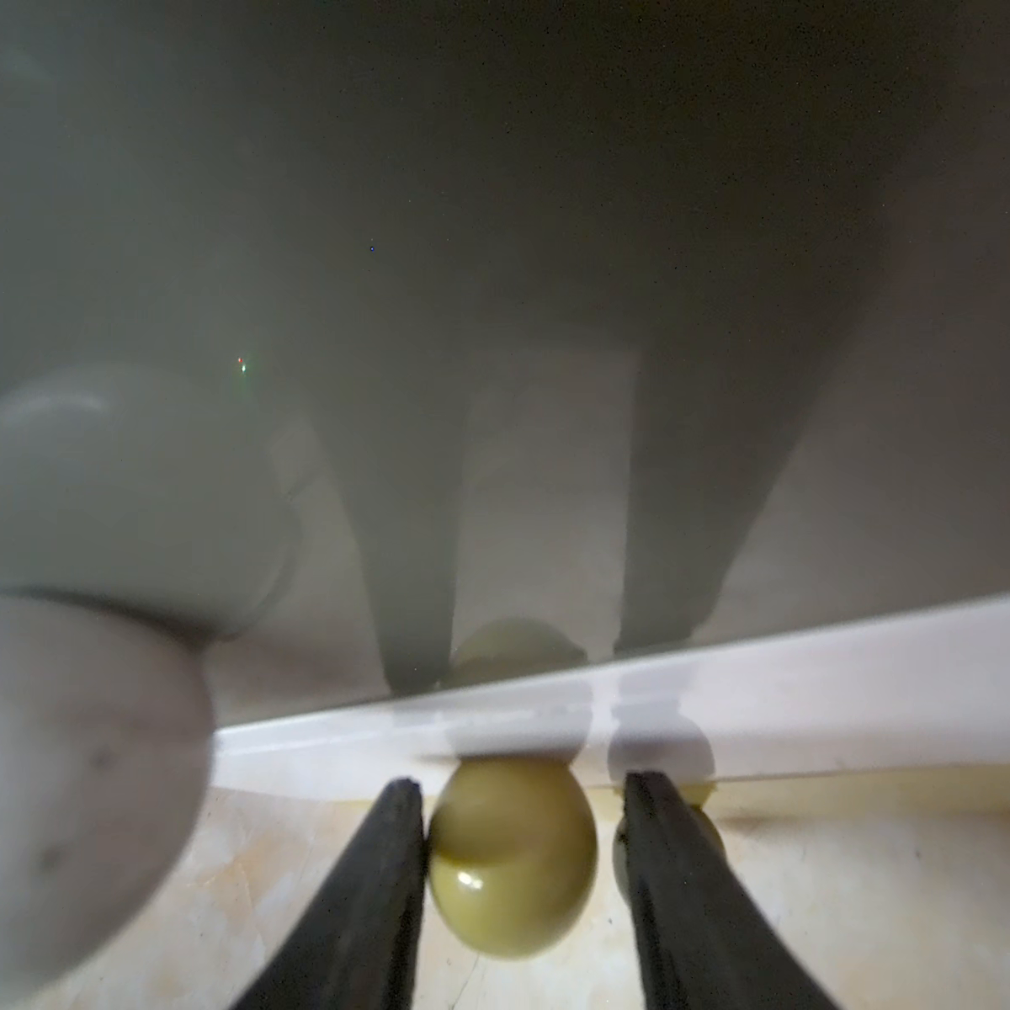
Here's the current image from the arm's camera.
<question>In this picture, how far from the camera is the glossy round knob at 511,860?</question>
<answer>I'd say 85 mm.</answer>
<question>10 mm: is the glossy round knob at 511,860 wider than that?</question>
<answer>Yes.</answer>
